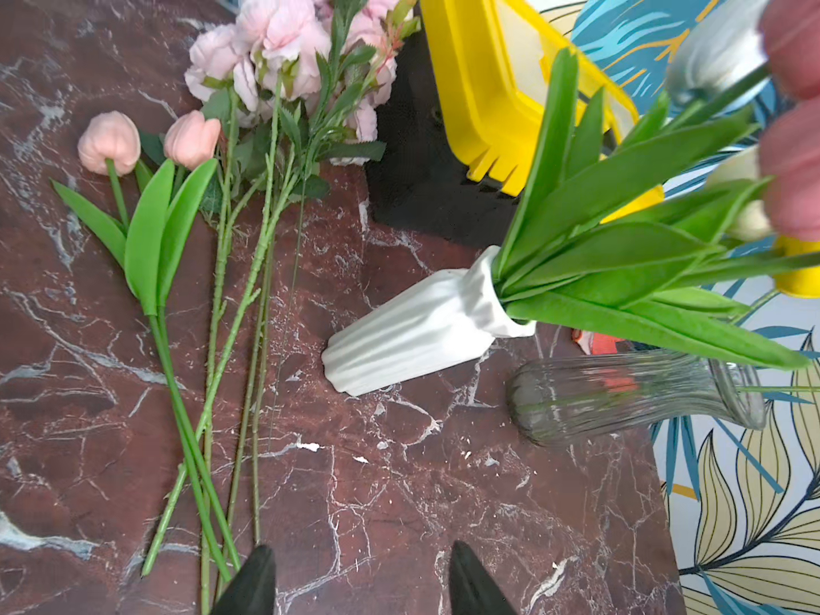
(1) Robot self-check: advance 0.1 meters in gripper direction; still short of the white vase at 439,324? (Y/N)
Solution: Y
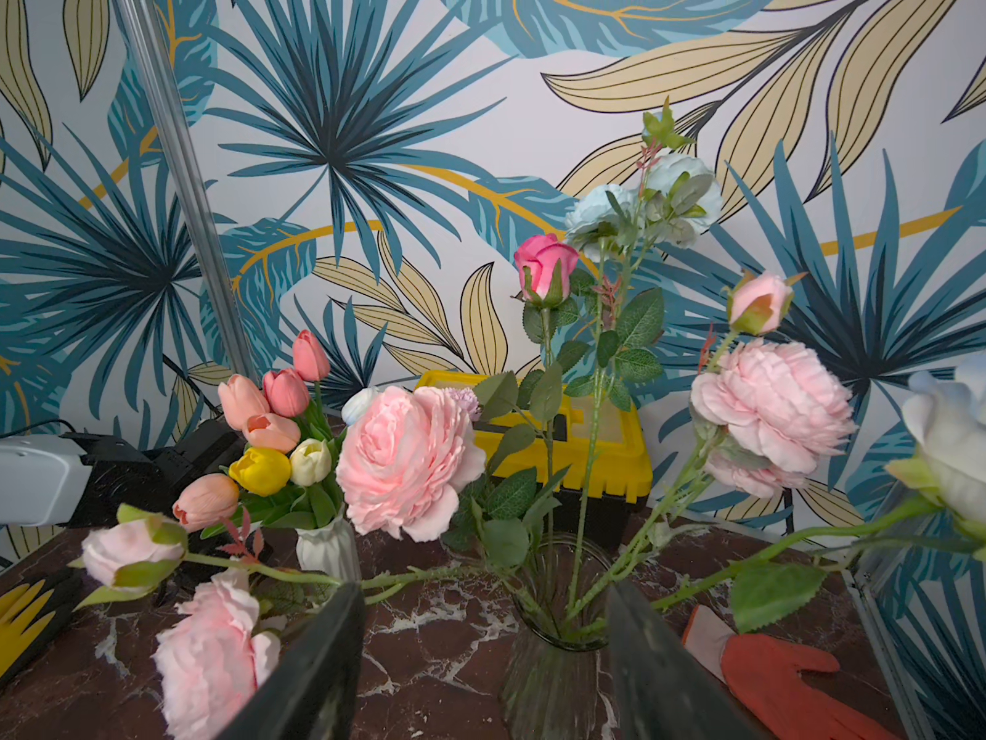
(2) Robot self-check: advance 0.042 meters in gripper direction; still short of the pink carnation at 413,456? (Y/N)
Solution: Y
